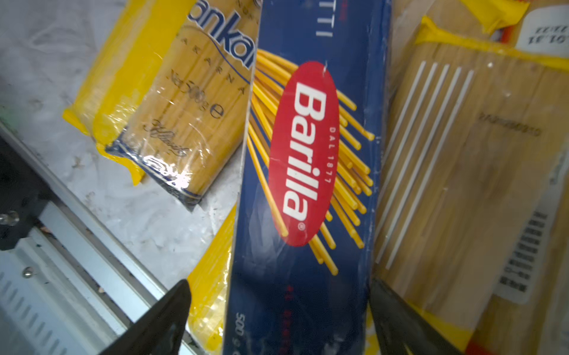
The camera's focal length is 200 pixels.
If the yellow-ended pack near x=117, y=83 were slid left in the camera's view with the gripper held still, would the two get closer? Answer: No
To bring the yellow-ended pack within the gripper's grasp, should the gripper travel toward the camera image's left side? Answer: Yes
